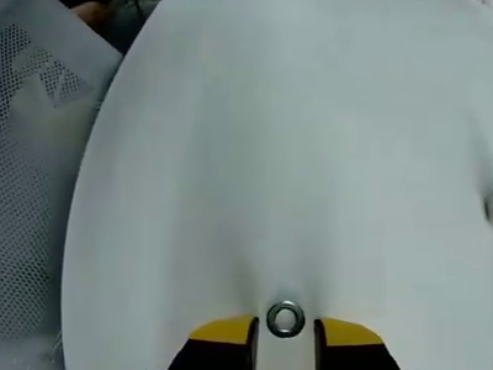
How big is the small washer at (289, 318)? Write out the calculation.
True size ≈ 1.9 cm
Opposite edges: (266, 318), (305, 318)
Size in the image = 305 − 266 = 39 px
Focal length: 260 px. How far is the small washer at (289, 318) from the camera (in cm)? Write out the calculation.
Distance from the camera = focal length × true size ÷ size in the image = 260 × 1.9 ÷ 39 = 12.7 cm
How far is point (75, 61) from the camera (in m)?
0.15
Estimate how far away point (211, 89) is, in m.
0.17
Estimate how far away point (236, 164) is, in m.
0.15
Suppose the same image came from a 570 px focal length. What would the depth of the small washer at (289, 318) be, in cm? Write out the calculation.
Distance from the camera = focal length × true size ÷ size in the image = 570 × 1.9 ÷ 39 = 27.8 cm
